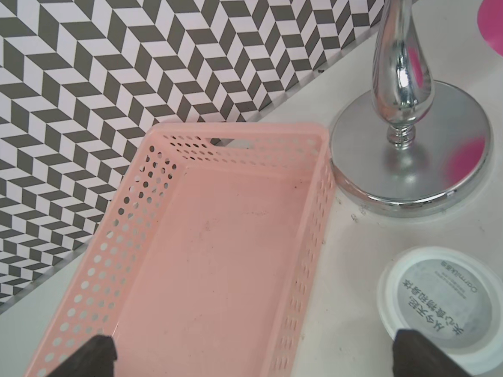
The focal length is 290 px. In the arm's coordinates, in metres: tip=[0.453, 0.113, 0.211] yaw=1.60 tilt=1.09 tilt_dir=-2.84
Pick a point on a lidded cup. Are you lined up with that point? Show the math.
Lidded cup: at (445, 301)
Going straight down, the gripper lands at: (344, 363)
Offset right in the picture: about 0.078 m
Offset up in the picture: about 0.029 m
Picture right, in the arm's axes = (cos(yaw), sin(yaw)) = (cos(1.60), sin(1.60)) = (-0.029, 1.000)
Picture up, in the arm's axes = (-sin(yaw), cos(yaw)) = (-1.000, -0.029)
Move = offset right * picture right + offset up * picture up = 0.078 * (-0.029, 1.000) + 0.029 * (-1.000, -0.029) = (-0.031, 0.077) m
New position = tip + move = (0.453, 0.113) + (-0.031, 0.077) = (0.422, 0.190) m
Length of the move = sqrt((-0.031)^2 + 0.077^2) = 0.083 m
Lined up (within 0.02 m)? 0.083 >= 0.02, so no
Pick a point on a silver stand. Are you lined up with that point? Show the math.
Silver stand: at (412, 158)
Going straight down, the gripper lands at: (344, 363)
Offset right in the picture: about 0.095 m
Offset up in the picture: about 0.158 m
Picture right, in the arm's axes = (cos(yaw), sin(yaw)) = (cos(1.60), sin(1.60)) = (-0.029, 1.000)
Picture up, in the arm's axes = (-sin(yaw), cos(yaw)) = (-1.000, -0.029)
Move = offset right * picture right + offset up * picture up = 0.095 * (-0.029, 1.000) + 0.158 * (-1.000, -0.029) = (-0.161, 0.090) m
New position = tip + move = (0.453, 0.113) + (-0.161, 0.090) = (0.292, 0.203) m
Length of the move = sqrt((-0.161)^2 + 0.090^2) = 0.184 m
Lined up (within 0.02 m)? 0.184 >= 0.02, so no
